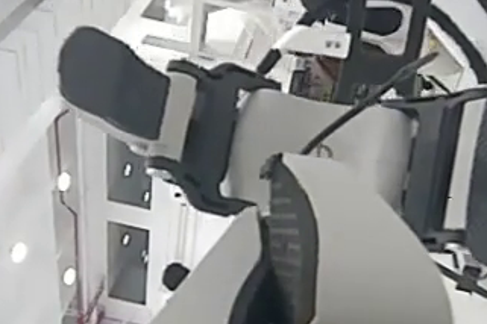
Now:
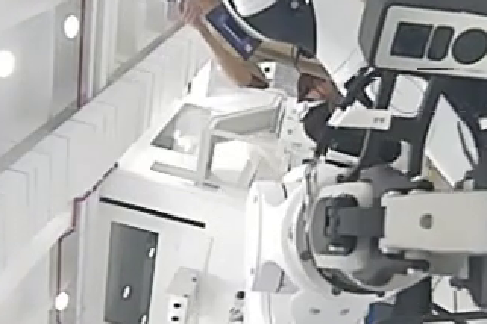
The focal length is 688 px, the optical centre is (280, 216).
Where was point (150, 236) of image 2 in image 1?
hidden
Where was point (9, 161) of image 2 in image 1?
out of view
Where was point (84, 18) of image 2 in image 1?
out of view
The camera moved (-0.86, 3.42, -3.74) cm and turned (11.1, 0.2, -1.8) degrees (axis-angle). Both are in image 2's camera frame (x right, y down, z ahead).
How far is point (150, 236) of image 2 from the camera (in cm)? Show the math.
Same point in image 1: hidden, so can't triangulate
Estimated depth ~ 585.4 cm
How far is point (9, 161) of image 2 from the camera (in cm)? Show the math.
Same point in image 1: out of view, so can't triangulate
Estimated depth ~ 527.1 cm
